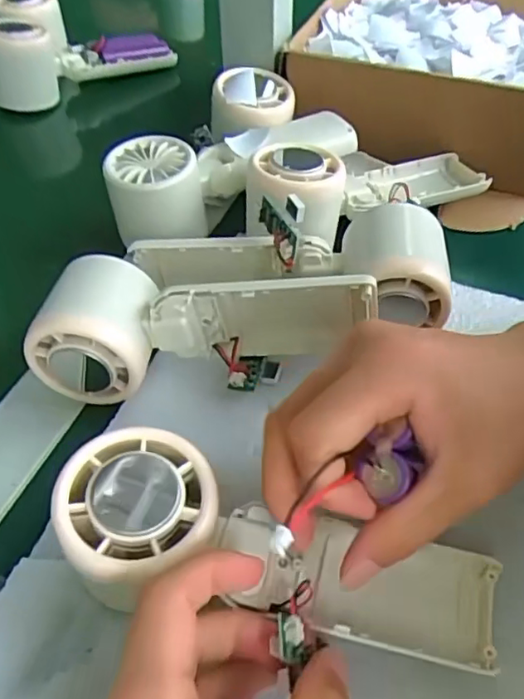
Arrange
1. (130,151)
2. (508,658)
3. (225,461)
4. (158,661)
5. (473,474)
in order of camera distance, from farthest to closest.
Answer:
(130,151) → (225,461) → (508,658) → (473,474) → (158,661)

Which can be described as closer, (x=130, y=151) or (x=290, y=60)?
(x=130, y=151)

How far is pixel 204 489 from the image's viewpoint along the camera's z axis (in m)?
0.207

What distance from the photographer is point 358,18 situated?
47.7 centimetres

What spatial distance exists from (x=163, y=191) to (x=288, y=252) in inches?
3.89

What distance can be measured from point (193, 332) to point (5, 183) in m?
0.475

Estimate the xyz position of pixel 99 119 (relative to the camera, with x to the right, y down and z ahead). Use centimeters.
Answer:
(-14.8, -20.8, 56.3)

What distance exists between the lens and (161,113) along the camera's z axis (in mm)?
592

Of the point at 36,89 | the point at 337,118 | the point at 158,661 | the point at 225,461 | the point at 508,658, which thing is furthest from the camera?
the point at 36,89

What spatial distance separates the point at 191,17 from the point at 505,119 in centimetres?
48.4

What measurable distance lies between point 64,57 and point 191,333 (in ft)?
1.194

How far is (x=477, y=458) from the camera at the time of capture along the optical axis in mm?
192

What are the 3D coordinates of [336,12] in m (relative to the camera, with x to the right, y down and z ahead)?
(0.056, -0.250, 0.462)

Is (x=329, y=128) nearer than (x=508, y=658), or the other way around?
(x=508, y=658)

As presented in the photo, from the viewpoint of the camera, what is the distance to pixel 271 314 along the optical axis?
0.296 meters

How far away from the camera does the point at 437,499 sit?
0.192 meters

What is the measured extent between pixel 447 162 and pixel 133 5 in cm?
54.3

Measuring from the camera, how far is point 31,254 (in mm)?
741

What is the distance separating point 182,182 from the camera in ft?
1.131

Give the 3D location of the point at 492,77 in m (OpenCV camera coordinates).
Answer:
(0.149, -0.174, 0.393)

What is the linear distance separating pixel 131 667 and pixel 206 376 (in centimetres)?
16.9

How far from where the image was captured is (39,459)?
0.282 metres

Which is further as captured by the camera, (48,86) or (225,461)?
(48,86)
